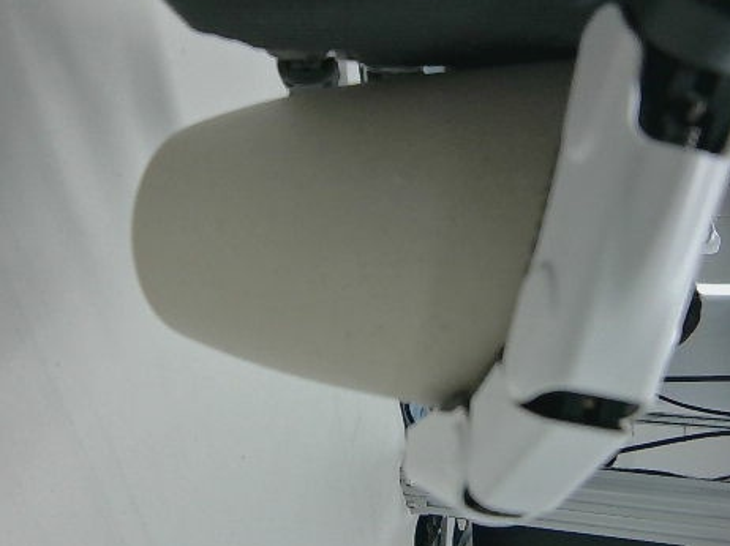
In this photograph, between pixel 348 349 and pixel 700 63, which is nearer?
pixel 700 63

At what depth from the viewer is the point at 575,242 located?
0.263 feet

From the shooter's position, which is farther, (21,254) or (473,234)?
(21,254)

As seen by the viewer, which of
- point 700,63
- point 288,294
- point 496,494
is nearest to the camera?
point 700,63

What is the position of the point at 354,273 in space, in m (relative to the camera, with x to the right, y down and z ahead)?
(-0.002, 0.000, 0.116)

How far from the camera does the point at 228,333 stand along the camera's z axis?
14.1 centimetres

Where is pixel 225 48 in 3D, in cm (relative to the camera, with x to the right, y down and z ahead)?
(-6.3, -10.2, 33.1)

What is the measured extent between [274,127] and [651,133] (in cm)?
7.8

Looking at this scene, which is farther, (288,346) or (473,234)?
(288,346)

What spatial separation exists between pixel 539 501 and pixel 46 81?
0.20m

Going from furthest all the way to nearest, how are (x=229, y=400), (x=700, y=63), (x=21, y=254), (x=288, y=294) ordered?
(x=229, y=400) > (x=21, y=254) > (x=288, y=294) > (x=700, y=63)

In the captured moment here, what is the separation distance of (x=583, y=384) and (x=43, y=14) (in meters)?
0.21

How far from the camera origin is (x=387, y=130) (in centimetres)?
11.7

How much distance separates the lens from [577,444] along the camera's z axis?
90mm

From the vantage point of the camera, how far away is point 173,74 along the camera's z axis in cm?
29.2

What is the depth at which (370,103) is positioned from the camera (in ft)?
0.40

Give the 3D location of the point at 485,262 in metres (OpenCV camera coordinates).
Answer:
(0.017, -0.001, 0.104)

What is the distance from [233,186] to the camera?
13.3 cm

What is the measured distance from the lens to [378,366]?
0.12 m

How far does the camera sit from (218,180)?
136 mm

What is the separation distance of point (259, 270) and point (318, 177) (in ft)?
0.07

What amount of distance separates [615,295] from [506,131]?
0.116ft

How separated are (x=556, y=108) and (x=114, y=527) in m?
0.23
